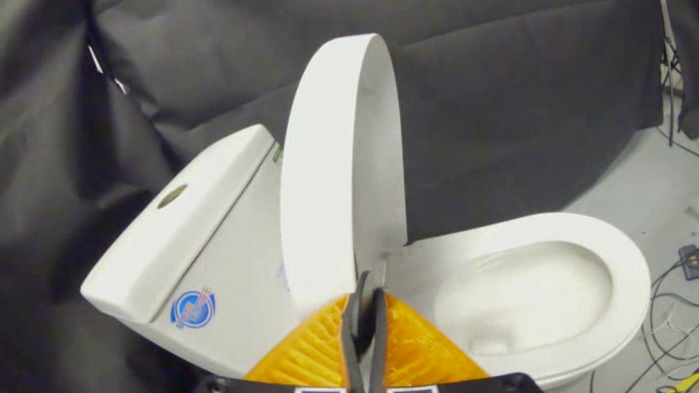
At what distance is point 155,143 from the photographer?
0.532 meters

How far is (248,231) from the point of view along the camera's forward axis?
0.349m

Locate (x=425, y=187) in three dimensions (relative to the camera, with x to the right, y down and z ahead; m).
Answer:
(0.174, -0.022, 0.734)

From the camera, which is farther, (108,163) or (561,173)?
(561,173)

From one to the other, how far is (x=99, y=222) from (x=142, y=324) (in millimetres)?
263

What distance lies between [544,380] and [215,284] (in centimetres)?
35.0

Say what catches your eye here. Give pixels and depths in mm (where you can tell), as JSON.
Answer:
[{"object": "toilet bowl", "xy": [537, 294]}, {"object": "tank", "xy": [179, 235], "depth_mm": 261}, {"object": "toilet lid", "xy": [337, 169]}]

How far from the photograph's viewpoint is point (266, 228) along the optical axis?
381mm

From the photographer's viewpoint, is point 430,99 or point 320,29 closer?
point 320,29

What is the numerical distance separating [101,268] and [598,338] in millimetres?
536

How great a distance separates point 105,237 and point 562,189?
1042 millimetres

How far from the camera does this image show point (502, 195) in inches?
30.30

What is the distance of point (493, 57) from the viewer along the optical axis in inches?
22.27

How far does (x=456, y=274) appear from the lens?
0.456 metres

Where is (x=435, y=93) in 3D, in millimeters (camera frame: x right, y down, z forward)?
(172, -237, 608)

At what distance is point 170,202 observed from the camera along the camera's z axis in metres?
0.335

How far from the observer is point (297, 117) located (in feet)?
0.462

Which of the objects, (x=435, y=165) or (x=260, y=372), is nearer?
(x=260, y=372)
